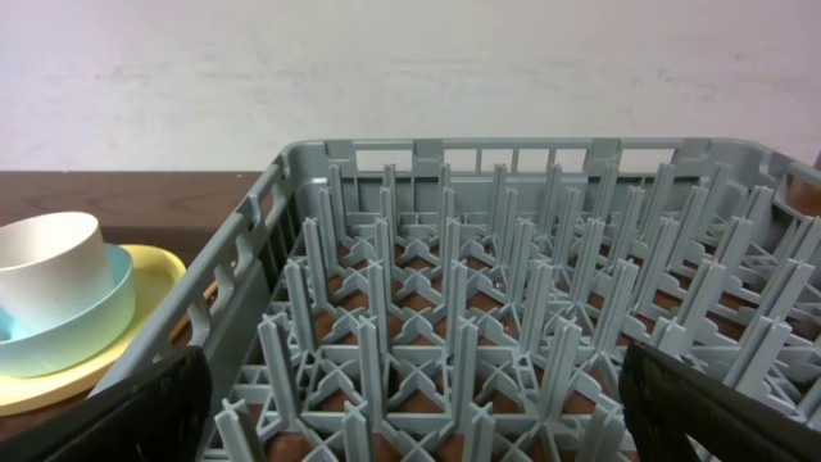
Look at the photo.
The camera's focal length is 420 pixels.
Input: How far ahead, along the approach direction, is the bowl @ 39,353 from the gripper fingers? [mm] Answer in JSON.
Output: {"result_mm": 145}
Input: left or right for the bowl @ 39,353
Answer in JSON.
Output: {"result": "left"}
